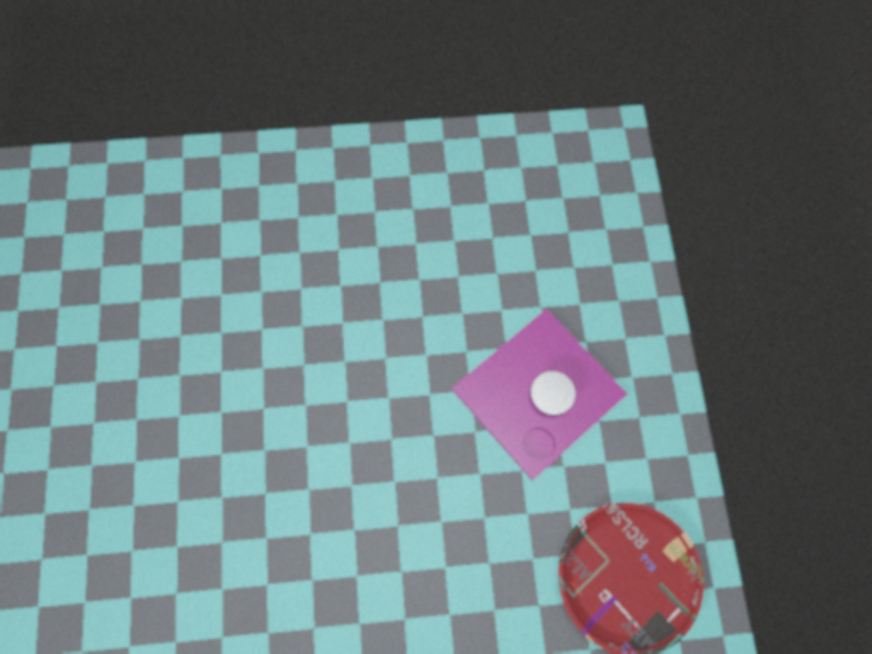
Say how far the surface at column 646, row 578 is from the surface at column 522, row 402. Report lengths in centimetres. approx. 22 centimetres
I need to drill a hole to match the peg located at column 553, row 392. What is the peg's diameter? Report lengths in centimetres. approx. 4 centimetres
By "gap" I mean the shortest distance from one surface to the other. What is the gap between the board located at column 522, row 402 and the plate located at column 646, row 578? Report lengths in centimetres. approx. 6 centimetres
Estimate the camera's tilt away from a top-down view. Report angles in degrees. approx. 18°
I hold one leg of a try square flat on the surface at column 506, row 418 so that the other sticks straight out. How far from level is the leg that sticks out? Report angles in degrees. approx. 90°
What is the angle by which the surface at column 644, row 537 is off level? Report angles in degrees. approx. 0°
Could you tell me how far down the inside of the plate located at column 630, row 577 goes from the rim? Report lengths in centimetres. approx. 1 centimetre
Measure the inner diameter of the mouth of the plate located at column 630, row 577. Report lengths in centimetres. approx. 14 centimetres
